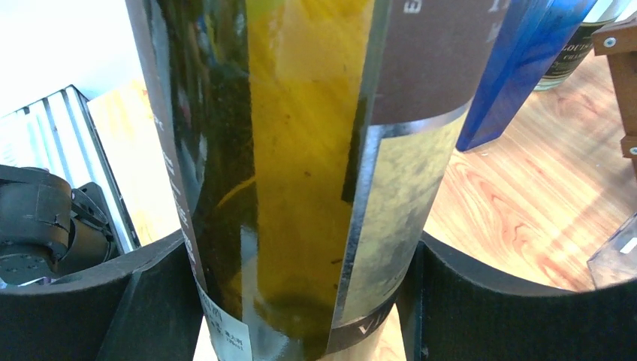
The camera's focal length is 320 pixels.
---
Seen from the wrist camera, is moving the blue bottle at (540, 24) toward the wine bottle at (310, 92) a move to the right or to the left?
left
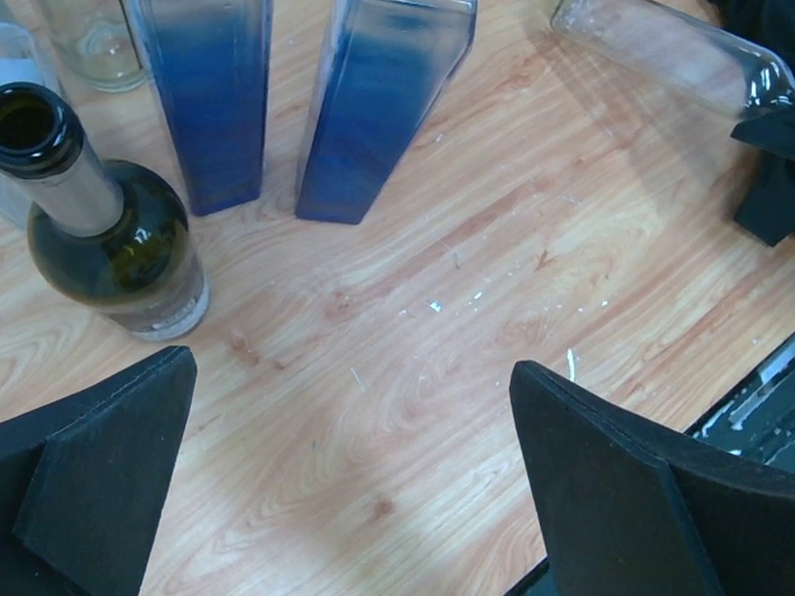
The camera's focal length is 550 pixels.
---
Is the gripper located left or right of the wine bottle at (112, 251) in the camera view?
right
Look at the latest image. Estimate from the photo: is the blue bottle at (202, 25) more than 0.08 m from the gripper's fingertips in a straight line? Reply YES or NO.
YES
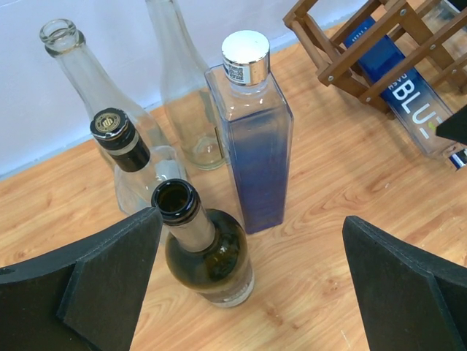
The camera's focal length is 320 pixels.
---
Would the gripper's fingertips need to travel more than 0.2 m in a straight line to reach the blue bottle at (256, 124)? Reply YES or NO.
NO
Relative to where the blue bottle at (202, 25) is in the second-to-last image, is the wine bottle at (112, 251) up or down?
down
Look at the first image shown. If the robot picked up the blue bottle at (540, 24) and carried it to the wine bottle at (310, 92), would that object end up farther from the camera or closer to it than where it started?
closer
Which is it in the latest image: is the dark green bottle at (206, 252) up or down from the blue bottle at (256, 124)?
down
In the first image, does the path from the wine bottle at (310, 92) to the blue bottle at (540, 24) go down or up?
up
